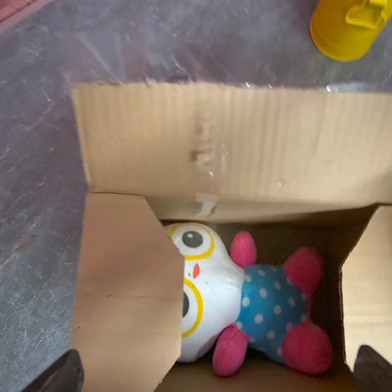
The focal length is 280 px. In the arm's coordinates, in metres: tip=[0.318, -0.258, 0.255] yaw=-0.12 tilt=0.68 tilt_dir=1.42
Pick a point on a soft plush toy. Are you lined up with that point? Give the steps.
Soft plush toy: pixel (237, 297)
Going straight down, the gripper lands at: (211, 308)
Offset right in the image ≈ 0.023 m
Offset up in the image ≈ 0.008 m
Image right, in the arm's axes = (cos(yaw), sin(yaw)) = (cos(-0.12), sin(-0.12)) = (0.993, -0.120)
Image up, in the arm's axes = (-sin(yaw), cos(yaw)) = (0.120, 0.993)
Move = offset right · image right + offset up · image up = 0.023 · (0.993, -0.120) + 0.008 · (0.120, 0.993) = (0.024, 0.005) m
Target = tip + move = (0.318, -0.258) + (0.024, 0.005) = (0.342, -0.253) m
Distance to move = √(0.024² + 0.005²) = 0.025 m
Lined up (within 0.02 m)? 0.025 ≥ 0.02, so no
